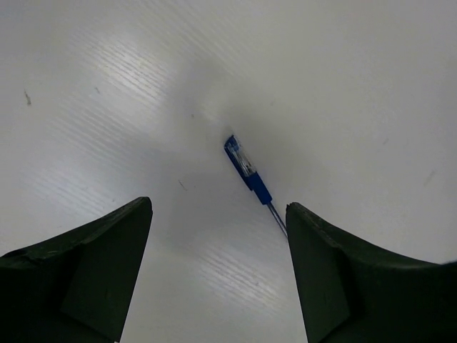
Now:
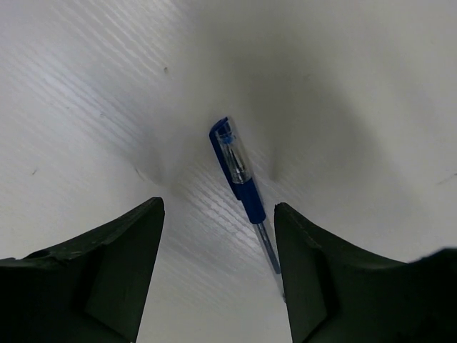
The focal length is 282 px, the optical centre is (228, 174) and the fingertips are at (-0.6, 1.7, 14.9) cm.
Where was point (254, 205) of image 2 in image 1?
[262, 190]
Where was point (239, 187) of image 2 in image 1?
[249, 179]
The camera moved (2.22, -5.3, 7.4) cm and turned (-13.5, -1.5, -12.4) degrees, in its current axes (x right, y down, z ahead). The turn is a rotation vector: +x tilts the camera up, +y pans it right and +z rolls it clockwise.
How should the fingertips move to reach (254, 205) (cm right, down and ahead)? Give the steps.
Same point in image 1: (262, 190)
Lens distortion: small
Corrected for the turn = (262, 190) rotated by (13.5, 1.5, 12.4) degrees = (273, 131)
Disparity in y = 131 - 205 = -74 px
Pixels from centre = 131 - 174 = -43 px
Depth = (focal length * move down - pixels from centre * move ahead) / disparity = (282 * (-5.3) - (-43) * 7.4) / (-74) = (-1494.6 - (-318.2)) / (-74) = -1176.4 / (-74) = 15.9 cm
Right of the camera = (x - centre x) * depth / focal length = (254 - 228) * 15.9 / 282 = 1.5 cm
Down from the camera = (y - centre y) * depth / focal length = (205 - 174) * 15.9 / 282 = 1.7 cm
From the fingertips = (right, down, depth) - fingertips = (1.5, 1.7, 15.9) - (-0.6, 1.7, 14.9) = (2.1, 0.0, 1.0) cm
Between the fingers? maybe
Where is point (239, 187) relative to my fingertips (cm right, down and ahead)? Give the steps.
Same point in image 1: (249, 179)
Lens distortion: small
Corrected for the turn = (249, 179) rotated by (13.5, 1.5, 12.4) degrees = (263, 117)
Disparity in y = 117 - 187 = -70 px
Pixels from centre = 117 - 174 = -57 px
Depth = (focal length * move down - pixels from centre * move ahead) / disparity = (282 * (-5.3) - (-57) * 7.4) / (-70) = (-1494.6 - (-421.8)) / (-70) = -1072.8 / (-70) = 15.3 cm
Right of the camera = (x - centre x) * depth / focal length = (239 - 228) * 15.3 / 282 = 0.6 cm
Down from the camera = (y - centre y) * depth / focal length = (187 - 174) * 15.3 / 282 = 0.7 cm
From the fingertips = (right, down, depth) - fingertips = (0.6, 0.7, 15.3) - (-0.6, 1.7, 14.9) = (1.2, -1.0, 0.4) cm
Between the fingers? maybe
